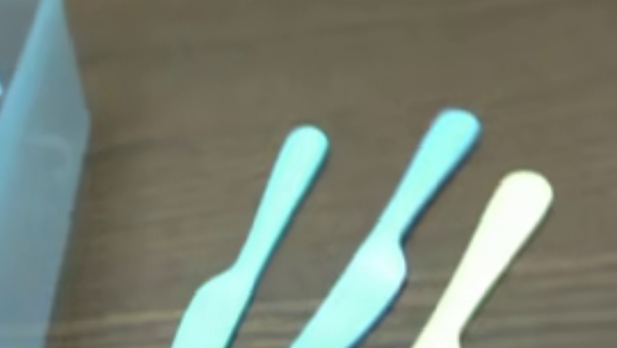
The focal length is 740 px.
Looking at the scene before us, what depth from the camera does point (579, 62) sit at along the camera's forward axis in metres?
0.417

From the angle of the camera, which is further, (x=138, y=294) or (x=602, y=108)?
(x=602, y=108)

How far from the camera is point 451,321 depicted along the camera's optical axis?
11.60 inches

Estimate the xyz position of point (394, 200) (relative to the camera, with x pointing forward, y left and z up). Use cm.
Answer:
(34.6, -3.9, -1.1)

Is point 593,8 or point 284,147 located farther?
point 593,8

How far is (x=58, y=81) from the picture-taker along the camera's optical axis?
1.084ft

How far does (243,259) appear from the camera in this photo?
327mm

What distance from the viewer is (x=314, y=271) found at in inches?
12.62

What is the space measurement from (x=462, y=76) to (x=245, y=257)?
169mm

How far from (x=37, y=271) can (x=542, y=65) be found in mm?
286

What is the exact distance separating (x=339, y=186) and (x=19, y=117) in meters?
0.154

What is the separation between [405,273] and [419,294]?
0.42 inches

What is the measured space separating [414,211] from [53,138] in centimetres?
16.5

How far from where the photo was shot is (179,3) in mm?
518

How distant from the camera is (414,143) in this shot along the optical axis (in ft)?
1.238

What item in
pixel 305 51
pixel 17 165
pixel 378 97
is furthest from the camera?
pixel 305 51

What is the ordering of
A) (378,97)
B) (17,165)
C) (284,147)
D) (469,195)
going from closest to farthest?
(17,165), (469,195), (284,147), (378,97)

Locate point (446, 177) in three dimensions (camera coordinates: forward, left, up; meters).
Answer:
(0.356, -0.064, -0.001)

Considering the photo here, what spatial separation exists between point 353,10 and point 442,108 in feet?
0.398

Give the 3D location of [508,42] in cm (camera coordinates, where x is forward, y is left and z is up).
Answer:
(43.8, -11.6, 7.7)

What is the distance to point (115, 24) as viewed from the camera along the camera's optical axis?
50.3 cm

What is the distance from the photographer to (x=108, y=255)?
0.337 meters

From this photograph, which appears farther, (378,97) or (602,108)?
(378,97)
